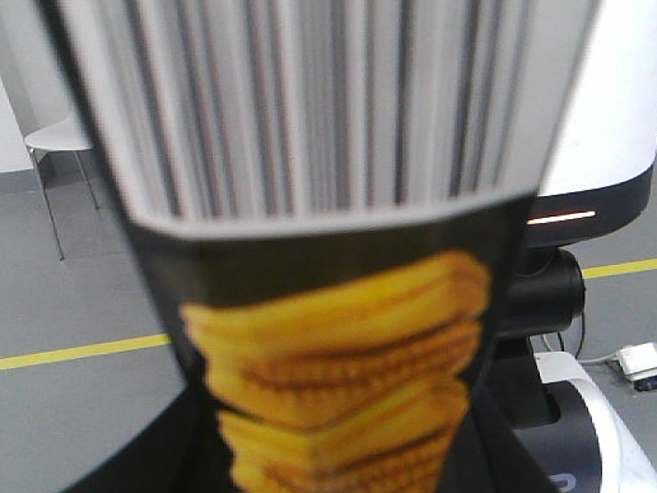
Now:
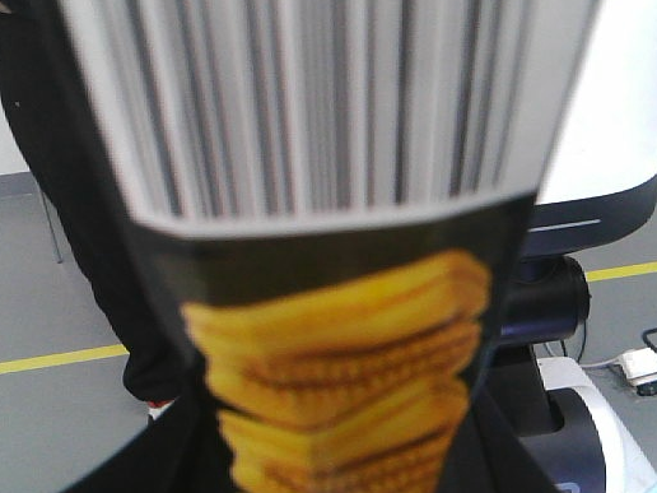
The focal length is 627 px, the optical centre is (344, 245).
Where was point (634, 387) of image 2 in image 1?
[632, 383]
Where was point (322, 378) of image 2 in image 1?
moved
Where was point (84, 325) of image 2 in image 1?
[86, 322]
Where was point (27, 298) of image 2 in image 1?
[29, 295]
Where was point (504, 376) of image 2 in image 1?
[502, 369]
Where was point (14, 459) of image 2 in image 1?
[17, 453]
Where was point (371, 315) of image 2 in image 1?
moved
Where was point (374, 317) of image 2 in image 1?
moved
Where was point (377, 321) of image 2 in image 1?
moved
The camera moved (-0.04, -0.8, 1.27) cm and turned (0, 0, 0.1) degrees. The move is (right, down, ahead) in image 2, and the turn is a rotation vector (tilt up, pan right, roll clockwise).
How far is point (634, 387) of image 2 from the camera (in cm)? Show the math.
In image 1: (632, 383)
Lens distortion: small
With the camera's turn undone = (632, 383) rotated by (0, 0, -0.1) degrees = (632, 382)
Disparity in y = 382 − 387 = -5 px, too small to triangulate
Depth by eye ≈ 159.1 cm
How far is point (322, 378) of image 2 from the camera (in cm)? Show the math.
In image 1: it moved, so can't triangulate
Depth by eye ≈ 6.3 cm
